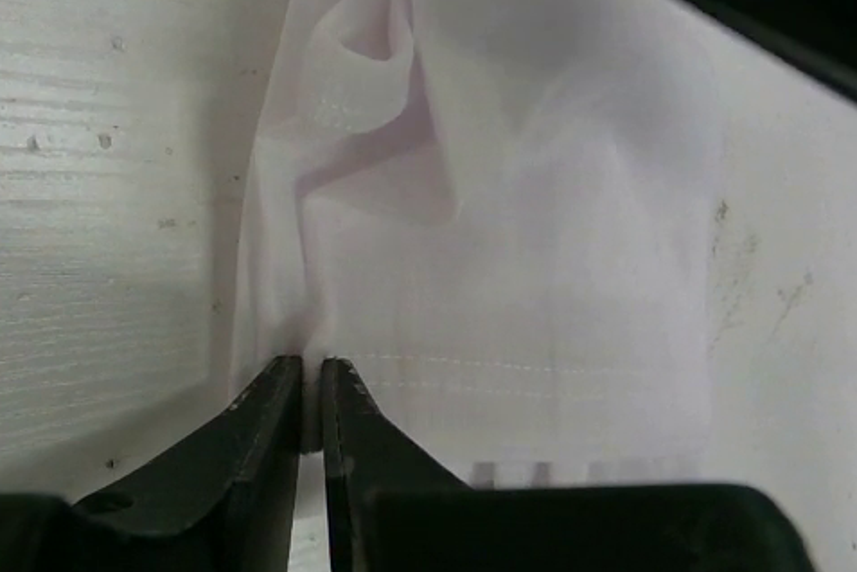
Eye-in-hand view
(1) Looking at the image, how far left or right of the fingertips is the white garment seen at x=484, y=159?
Solution: 4.8 cm to the right
(2) how far do the fingers have to go forward to get to the white garment seen at x=484, y=159
Solution: 7.2 cm
